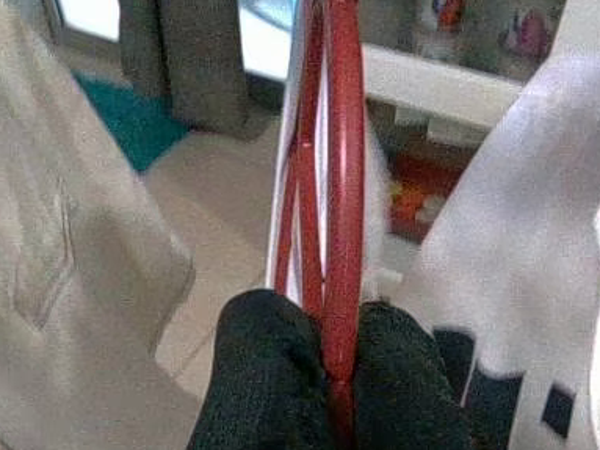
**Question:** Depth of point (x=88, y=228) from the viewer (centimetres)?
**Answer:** That's 41.6 centimetres.

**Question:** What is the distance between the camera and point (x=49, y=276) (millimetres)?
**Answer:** 359 millimetres, roughly.

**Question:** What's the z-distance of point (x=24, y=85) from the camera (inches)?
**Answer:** Around 14.9 inches.

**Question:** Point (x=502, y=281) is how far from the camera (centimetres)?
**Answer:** Roughly 24.0 centimetres.

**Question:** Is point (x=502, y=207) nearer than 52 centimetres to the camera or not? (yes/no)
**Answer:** yes

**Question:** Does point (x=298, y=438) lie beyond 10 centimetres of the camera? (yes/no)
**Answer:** no

